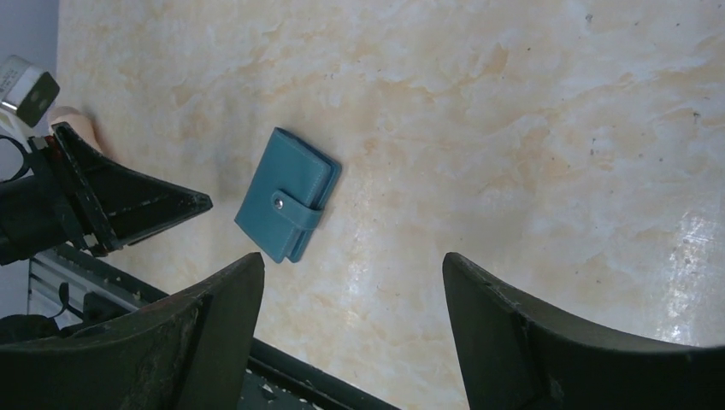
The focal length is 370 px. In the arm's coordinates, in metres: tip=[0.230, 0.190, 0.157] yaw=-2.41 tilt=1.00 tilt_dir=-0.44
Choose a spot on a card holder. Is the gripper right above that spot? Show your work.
Card holder: pixel (297, 172)
Spot straight below the gripper: (455, 239)
Error right in the image: about -0.131 m
Error up in the image: about 0.053 m
Image right, in the arm's axes = (cos(yaw), sin(yaw)) = (cos(-2.41), sin(-2.41)) = (-0.744, -0.668)
Image up, in the arm's axes = (-sin(yaw), cos(yaw)) = (0.668, -0.744)
Move = error right * image right + error up * image up = -0.131 * (-0.744, -0.668) + 0.053 * (0.668, -0.744) = (0.133, 0.048) m
Target = tip + move = (0.230, 0.190) + (0.133, 0.048) = (0.363, 0.238) m
Distance to move = sqrt(0.133^2 + 0.048^2) = 0.141 m
Lined up (within 0.02 m)? 0.141 >= 0.02, so no
